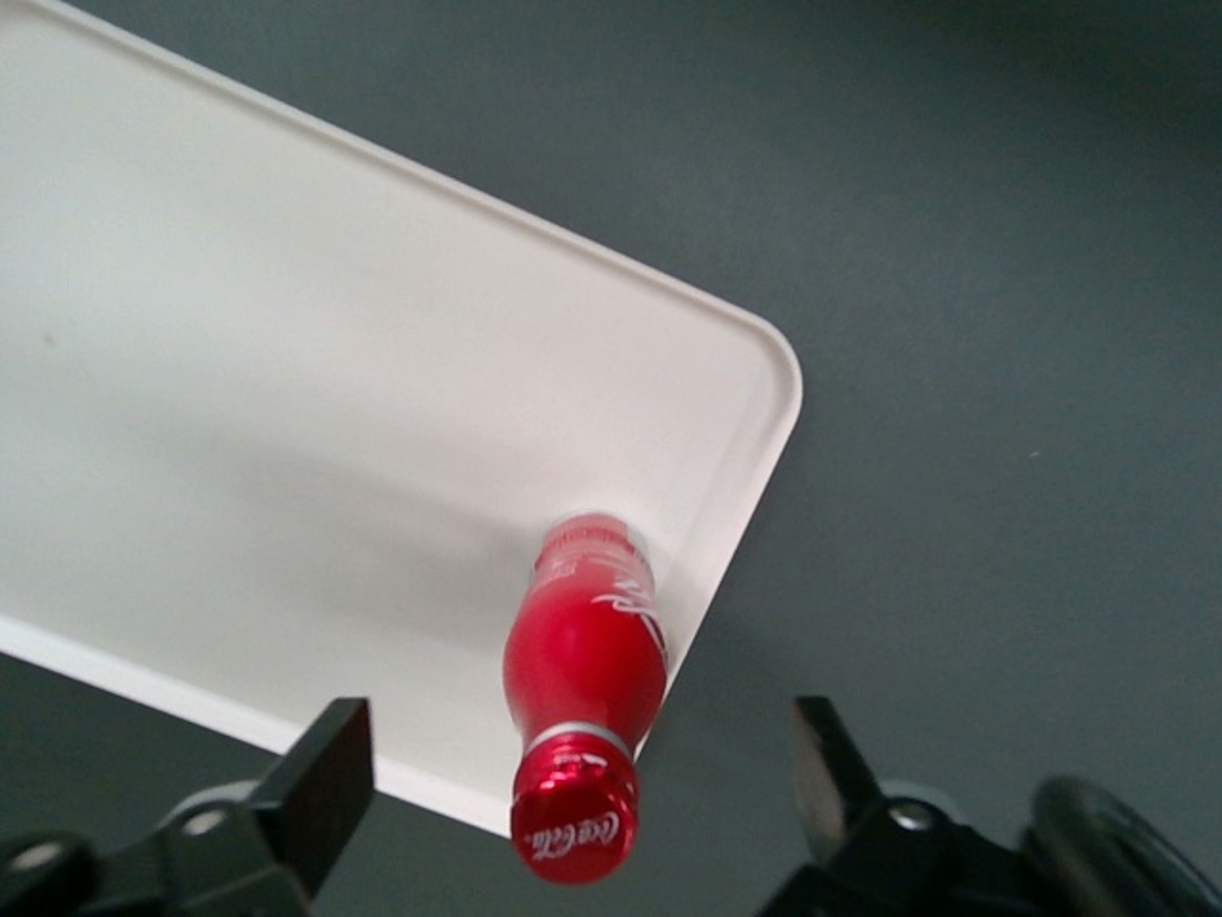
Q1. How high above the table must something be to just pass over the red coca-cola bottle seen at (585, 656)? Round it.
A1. 0.17 m

